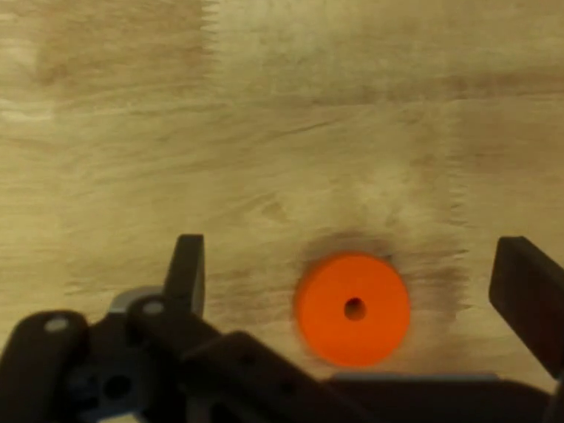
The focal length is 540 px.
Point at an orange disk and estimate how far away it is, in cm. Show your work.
Pixel: (354, 340)
Opposite edges: (292, 304), (410, 313)
Apparent size = √((410 - 292)² + (313 - 304)²) = 118 px
Actual size ≈ 3.9 cm
Distance = focal length · actual size / apparent size = 540 · 3.9 / 118 = 17.8 cm
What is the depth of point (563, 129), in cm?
18.9
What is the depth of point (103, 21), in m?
0.179
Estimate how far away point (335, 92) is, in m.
0.183
